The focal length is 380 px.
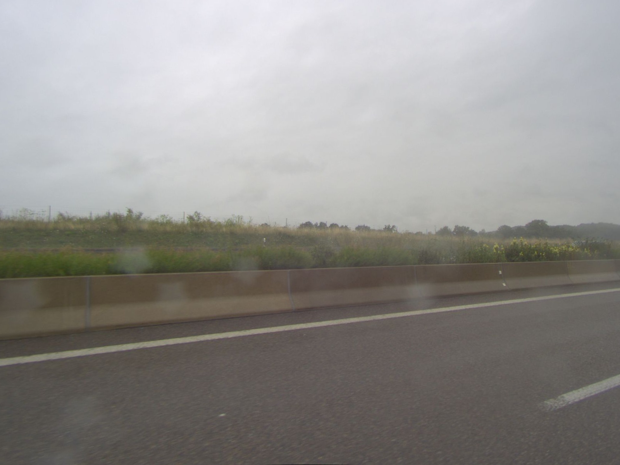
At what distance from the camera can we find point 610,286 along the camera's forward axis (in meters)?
12.1

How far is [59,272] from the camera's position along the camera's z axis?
6.13 meters

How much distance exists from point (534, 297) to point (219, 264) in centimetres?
812

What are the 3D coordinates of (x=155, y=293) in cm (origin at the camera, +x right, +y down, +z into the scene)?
(-262, 99, 648)

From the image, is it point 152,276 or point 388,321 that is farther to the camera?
point 388,321

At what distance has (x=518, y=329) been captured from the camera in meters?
6.42

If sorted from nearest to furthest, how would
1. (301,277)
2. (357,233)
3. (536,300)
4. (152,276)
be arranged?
(152,276) < (301,277) < (536,300) < (357,233)

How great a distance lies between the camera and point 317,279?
26.6 ft

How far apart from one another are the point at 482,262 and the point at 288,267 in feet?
20.2

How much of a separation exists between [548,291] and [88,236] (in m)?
25.7

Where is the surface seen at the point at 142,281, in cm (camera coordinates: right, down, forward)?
(-280, 79, 639)

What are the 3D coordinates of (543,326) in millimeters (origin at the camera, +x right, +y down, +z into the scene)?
(4112, 1584, 6694)

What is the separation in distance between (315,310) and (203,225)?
2444 centimetres

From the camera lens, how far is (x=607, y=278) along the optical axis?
1401 cm

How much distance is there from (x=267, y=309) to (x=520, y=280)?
8303 mm

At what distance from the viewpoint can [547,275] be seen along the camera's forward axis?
40.6ft

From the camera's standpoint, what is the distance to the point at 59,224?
25078 mm

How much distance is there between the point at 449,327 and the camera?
651 centimetres

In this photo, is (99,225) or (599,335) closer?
(599,335)

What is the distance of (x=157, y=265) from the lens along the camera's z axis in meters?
6.79

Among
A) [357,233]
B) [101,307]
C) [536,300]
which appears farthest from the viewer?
[357,233]

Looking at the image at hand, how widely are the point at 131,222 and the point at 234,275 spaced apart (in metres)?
24.9

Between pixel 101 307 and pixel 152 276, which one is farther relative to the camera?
pixel 152 276
